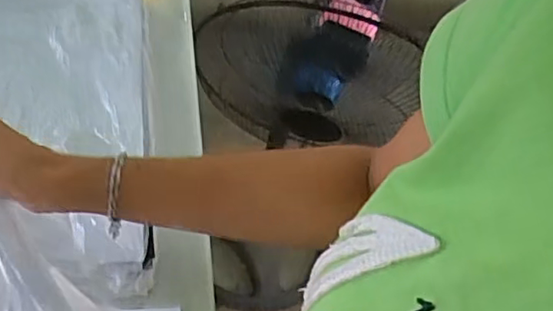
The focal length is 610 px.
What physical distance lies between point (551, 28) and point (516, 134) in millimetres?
38

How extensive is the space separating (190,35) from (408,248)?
1.950ft

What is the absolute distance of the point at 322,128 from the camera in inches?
38.14

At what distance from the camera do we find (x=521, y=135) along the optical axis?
0.701 ft

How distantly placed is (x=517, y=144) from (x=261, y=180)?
0.686 feet

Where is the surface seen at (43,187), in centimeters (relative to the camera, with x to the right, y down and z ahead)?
(-15.1, 2.1, 37.8)

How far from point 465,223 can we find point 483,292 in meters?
0.027

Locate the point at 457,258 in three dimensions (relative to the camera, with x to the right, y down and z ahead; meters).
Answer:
(0.060, 0.035, 0.221)

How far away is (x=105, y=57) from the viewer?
64.9 cm

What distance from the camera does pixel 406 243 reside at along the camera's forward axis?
237 millimetres

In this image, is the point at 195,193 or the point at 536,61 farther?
the point at 195,193

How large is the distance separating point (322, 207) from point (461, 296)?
19.0 cm

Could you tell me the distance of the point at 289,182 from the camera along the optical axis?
1.318 feet

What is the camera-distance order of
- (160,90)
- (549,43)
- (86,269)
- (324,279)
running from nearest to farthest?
(549,43), (324,279), (86,269), (160,90)

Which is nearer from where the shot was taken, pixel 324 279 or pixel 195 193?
pixel 324 279

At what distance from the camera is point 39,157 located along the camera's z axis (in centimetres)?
38.4

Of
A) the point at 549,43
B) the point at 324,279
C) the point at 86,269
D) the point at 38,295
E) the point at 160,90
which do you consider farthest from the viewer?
the point at 160,90

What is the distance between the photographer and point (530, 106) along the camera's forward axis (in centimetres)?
21.3

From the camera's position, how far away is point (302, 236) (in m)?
0.408

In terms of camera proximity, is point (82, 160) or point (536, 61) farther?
point (82, 160)

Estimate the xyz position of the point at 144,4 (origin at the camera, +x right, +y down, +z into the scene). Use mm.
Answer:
(-169, -193, 750)

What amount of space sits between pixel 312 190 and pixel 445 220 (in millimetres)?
170

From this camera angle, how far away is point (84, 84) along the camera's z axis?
0.622 m
